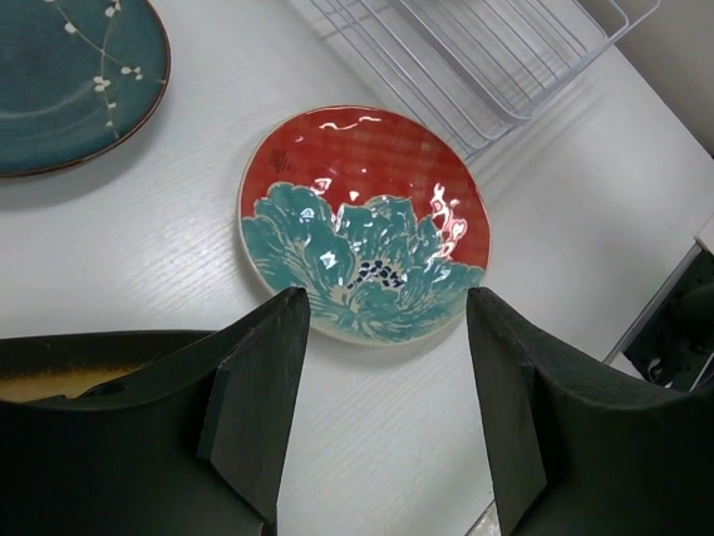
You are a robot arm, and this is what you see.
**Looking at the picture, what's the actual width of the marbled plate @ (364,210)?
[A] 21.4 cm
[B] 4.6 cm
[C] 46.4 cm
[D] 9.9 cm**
[A]

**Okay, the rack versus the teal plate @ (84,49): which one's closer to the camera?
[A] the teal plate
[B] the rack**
[A]

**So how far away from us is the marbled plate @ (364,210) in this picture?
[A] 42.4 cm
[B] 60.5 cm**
[A]

